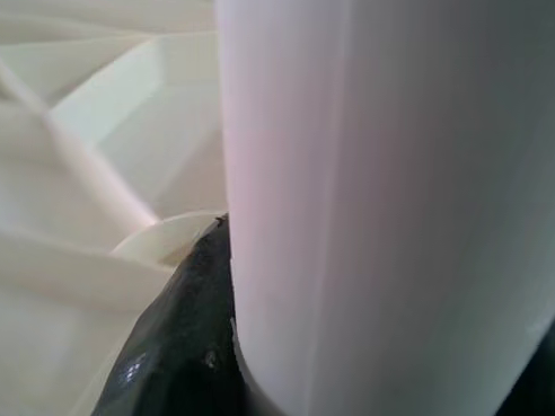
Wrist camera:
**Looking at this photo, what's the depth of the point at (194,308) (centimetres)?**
It's about 6.3 cm away.

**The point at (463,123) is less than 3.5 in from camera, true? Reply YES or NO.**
YES.

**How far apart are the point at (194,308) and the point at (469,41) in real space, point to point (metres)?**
approx 0.047 m

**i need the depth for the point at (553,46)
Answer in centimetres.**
The camera is 3.7 cm from the point at (553,46).

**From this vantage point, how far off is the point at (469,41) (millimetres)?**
Estimated at 37 mm.

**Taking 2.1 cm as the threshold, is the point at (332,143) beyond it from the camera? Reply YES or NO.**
YES.

